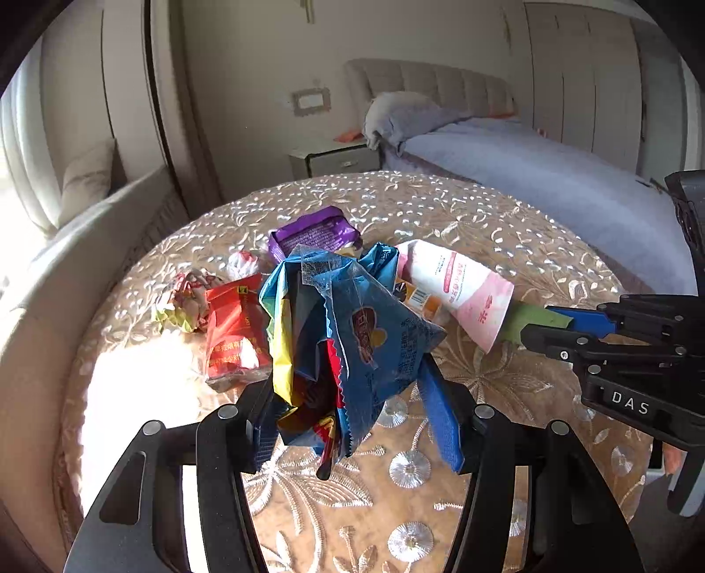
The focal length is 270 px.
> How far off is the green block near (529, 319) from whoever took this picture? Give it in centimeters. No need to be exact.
16 cm
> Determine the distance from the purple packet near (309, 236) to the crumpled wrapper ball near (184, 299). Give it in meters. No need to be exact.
0.13 m
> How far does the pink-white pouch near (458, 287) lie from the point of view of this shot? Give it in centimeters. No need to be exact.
19 cm
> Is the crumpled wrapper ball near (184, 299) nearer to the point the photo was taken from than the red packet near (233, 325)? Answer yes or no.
no
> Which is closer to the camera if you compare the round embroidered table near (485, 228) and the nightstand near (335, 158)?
the round embroidered table
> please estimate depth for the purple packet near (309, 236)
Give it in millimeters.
251 mm
